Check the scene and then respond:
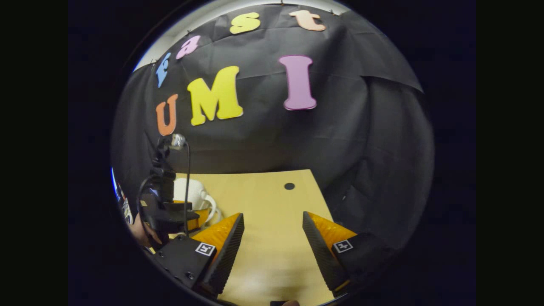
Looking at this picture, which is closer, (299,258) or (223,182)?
(299,258)

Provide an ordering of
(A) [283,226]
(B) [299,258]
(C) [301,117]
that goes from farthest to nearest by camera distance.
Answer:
1. (C) [301,117]
2. (A) [283,226]
3. (B) [299,258]

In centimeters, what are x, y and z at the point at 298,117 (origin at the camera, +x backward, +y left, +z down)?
(-68.8, -15.2, -29.2)

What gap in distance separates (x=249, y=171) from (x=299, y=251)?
63.1 cm

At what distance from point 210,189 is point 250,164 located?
298 millimetres

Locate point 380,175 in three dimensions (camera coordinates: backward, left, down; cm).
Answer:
(-66.5, -68.3, 6.4)

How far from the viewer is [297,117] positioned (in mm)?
690

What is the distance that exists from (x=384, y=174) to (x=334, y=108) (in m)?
0.54

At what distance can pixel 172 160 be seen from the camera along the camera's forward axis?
0.88 metres

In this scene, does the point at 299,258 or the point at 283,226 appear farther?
the point at 283,226

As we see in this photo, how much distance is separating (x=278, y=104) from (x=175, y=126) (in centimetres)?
67.0

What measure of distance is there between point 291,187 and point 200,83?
83.5 centimetres

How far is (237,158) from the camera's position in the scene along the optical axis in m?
0.83

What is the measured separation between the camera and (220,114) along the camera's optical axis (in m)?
0.69

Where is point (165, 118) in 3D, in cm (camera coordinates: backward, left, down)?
(-69.3, 70.5, -36.3)

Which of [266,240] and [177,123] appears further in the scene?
[177,123]

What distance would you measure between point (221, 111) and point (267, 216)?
644 mm

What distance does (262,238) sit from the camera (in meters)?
0.43

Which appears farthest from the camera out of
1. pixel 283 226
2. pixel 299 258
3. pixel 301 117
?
pixel 301 117

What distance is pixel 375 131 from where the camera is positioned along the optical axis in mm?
645

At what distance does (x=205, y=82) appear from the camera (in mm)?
589

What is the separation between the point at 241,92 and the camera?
0.63m

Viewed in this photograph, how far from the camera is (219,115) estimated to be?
0.69 metres
